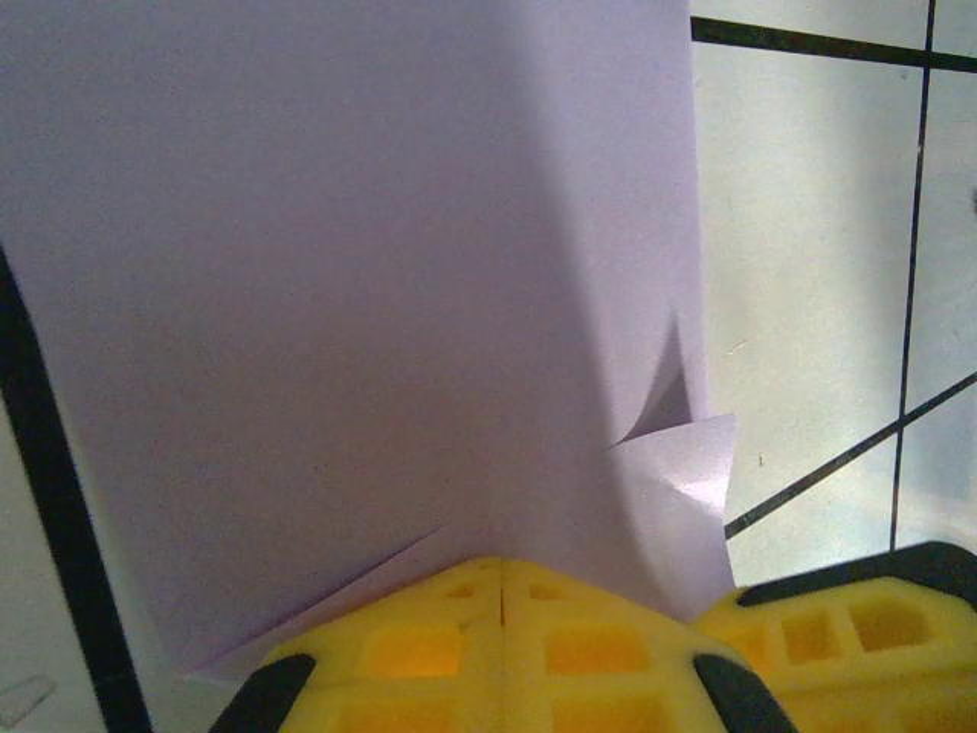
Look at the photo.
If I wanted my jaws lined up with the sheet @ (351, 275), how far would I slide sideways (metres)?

0.018 to the left

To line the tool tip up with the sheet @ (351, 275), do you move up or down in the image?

up

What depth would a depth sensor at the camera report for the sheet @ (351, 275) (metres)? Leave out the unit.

0.075

